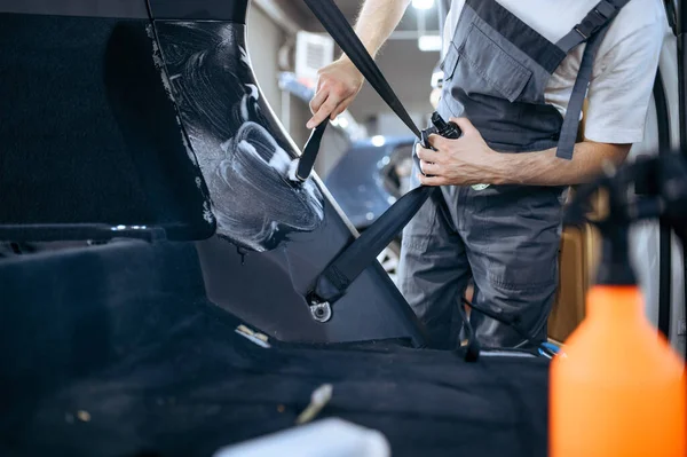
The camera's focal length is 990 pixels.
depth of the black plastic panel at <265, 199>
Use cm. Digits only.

183.1

